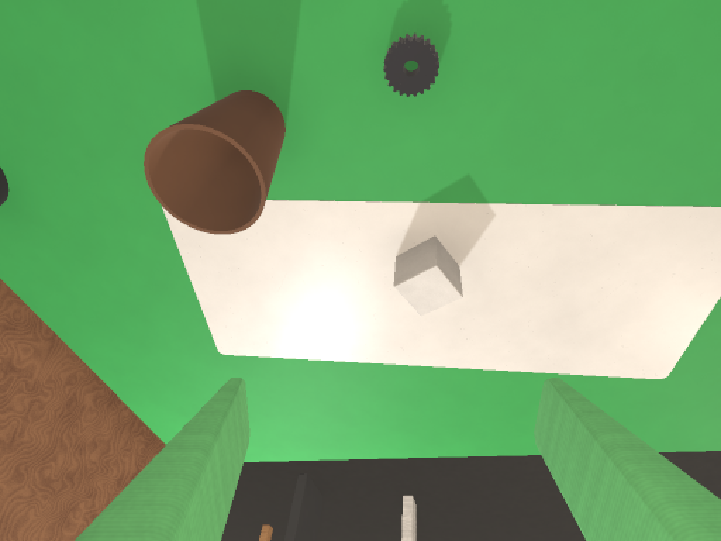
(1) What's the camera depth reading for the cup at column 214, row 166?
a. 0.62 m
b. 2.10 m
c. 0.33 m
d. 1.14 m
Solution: c.
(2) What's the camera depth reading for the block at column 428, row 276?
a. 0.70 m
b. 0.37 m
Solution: b.
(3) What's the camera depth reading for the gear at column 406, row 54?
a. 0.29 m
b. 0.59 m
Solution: a.
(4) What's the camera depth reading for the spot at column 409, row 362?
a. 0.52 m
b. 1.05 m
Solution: a.
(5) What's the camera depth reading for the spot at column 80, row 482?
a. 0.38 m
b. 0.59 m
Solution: b.
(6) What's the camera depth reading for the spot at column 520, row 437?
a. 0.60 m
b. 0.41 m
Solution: a.
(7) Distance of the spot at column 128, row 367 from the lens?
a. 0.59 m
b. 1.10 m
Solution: a.
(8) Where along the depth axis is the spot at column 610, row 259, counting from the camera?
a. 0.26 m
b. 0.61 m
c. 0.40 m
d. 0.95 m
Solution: c.
